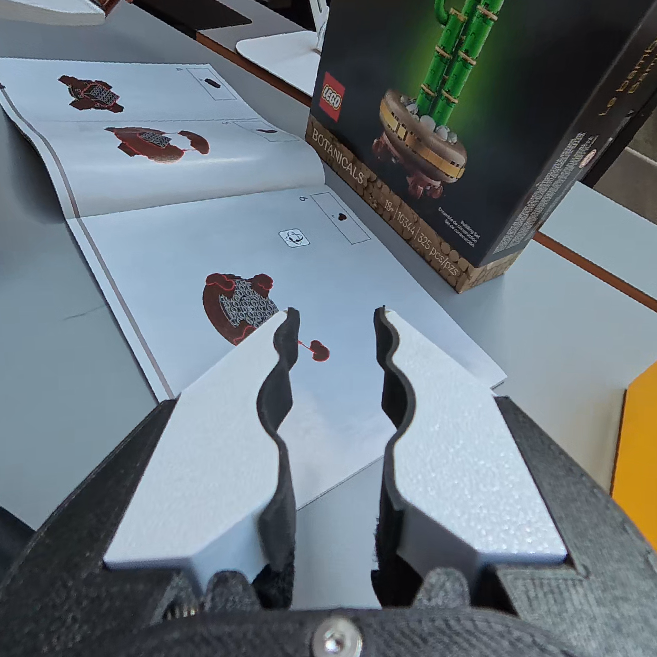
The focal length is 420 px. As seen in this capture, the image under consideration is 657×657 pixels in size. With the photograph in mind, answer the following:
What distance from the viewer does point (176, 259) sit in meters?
0.242

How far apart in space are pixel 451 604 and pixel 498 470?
0.089 feet

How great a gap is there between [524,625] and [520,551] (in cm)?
1.3

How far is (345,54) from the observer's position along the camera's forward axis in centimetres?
29.7

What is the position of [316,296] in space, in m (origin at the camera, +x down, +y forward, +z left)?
(-0.018, 0.252, 0.005)

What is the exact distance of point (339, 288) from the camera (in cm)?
26.1

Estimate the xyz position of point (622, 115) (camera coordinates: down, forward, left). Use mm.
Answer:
(-111, 223, -156)

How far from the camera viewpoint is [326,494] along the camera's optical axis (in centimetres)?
17.7

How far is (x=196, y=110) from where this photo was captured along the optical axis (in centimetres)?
35.3

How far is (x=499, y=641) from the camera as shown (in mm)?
47

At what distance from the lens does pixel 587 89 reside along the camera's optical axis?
0.625 feet

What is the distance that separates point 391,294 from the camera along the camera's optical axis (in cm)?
26.9

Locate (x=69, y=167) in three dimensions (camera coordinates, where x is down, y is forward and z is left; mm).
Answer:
(-85, 239, 137)

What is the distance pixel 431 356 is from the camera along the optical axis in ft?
0.348
